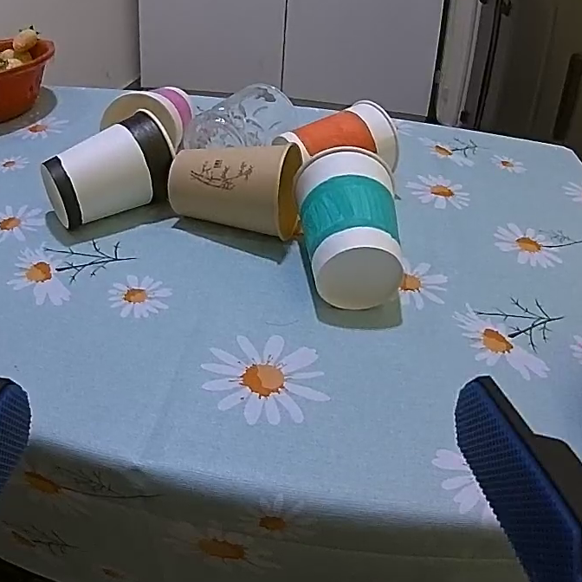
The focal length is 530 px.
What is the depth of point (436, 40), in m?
1.53
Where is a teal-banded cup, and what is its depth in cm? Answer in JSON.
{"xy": [343, 189], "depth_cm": 33.0}
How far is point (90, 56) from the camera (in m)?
1.51
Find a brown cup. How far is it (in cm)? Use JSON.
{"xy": [242, 189], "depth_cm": 36.1}
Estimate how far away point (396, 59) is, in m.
1.60
